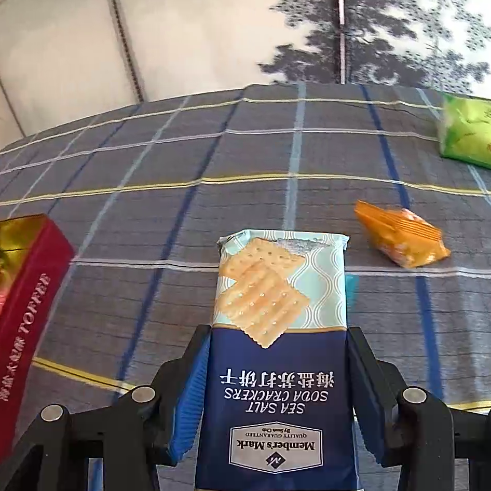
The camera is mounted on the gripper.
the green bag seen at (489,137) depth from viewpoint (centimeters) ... 28
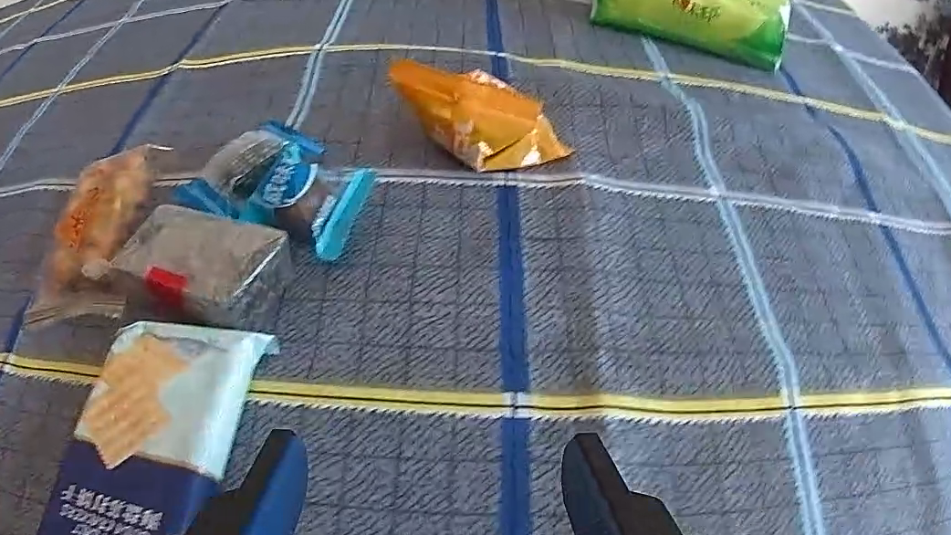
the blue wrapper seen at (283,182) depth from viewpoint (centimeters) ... 21
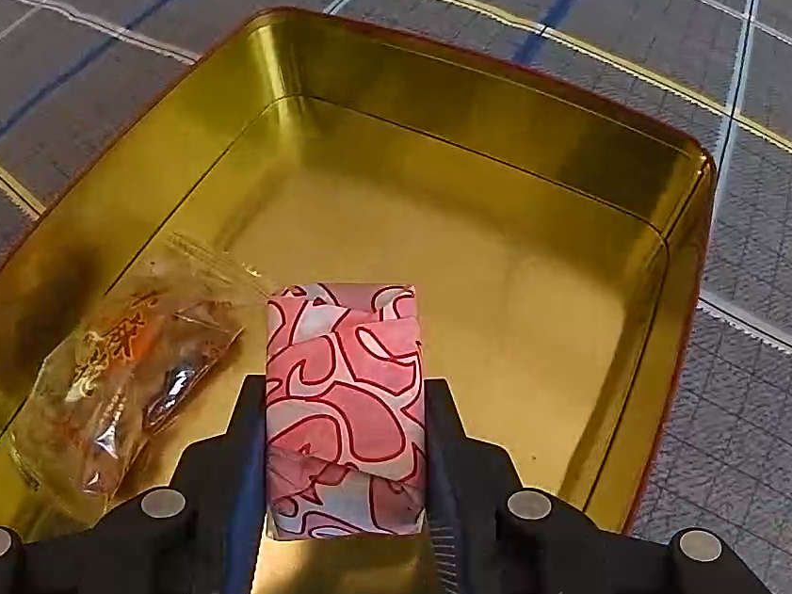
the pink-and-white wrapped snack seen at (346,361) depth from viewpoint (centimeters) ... 11
